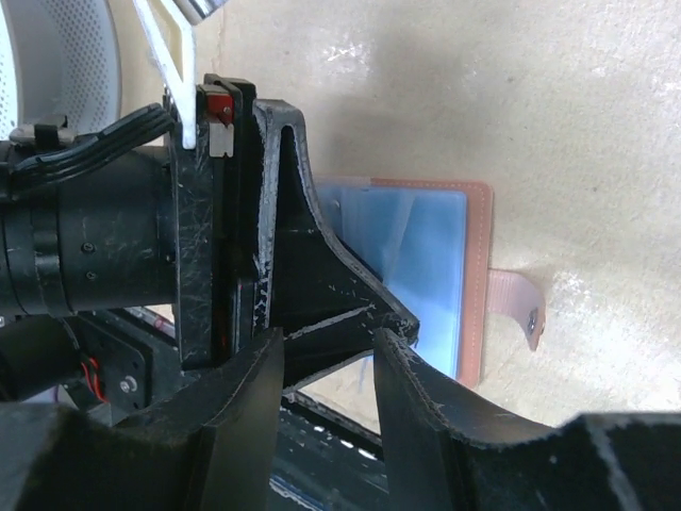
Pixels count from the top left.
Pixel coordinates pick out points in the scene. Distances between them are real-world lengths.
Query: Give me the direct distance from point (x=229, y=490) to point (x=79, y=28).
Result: about 334 millimetres
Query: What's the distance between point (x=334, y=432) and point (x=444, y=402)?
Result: about 224 millimetres
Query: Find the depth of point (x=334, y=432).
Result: about 290 millimetres
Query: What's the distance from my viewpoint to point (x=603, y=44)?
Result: about 174 millimetres
